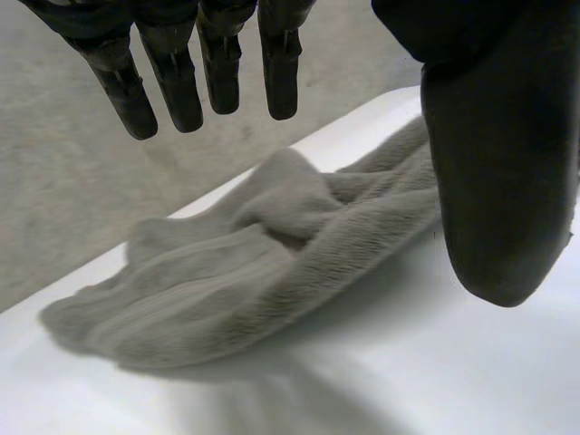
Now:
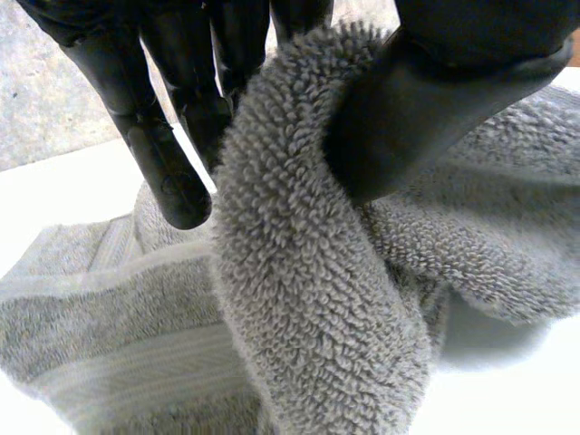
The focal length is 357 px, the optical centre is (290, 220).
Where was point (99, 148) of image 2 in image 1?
[110, 252]
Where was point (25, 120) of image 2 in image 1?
[42, 245]
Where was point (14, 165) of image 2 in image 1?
[39, 288]
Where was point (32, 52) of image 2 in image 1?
[38, 185]
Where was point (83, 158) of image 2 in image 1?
[98, 266]
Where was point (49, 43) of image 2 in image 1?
[51, 174]
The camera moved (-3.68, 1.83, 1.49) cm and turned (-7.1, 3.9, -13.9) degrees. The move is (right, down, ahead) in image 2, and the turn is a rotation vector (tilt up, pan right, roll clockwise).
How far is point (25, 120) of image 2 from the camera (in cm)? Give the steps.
Match in image 1: (42, 245)
Lens distortion: small
With the camera's turn undone = (42, 245) rotated by (7.1, -3.9, 13.9) degrees = (8, 134)
Shift in x = 8 - 25 = -17 px
Pixels from centre = 8 - 290 = -282 px
Depth = (focal length * move right - pixels from centre * move ahead) / shift = (357 * (-3.68) - (-282) * 1.49) / (-17) = (-1313.76 - (-420.18)) / (-17) = -893.58 / (-17) = 52.6 cm
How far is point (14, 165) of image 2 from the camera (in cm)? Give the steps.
Match in image 1: (39, 288)
Lens distortion: small
With the camera's turn undone = (39, 288) rotated by (7.1, -3.9, 13.9) degrees = (-2, 178)
Shift in x = -2 - 14 = -16 px
Pixels from centre = -2 - 290 = -292 px
Depth = (focal length * move right - pixels from centre * move ahead) / shift = (357 * (-3.68) - (-292) * 1.49) / (-16) = (-1313.76 - (-435.08)) / (-16) = -878.68 / (-16) = 54.9 cm
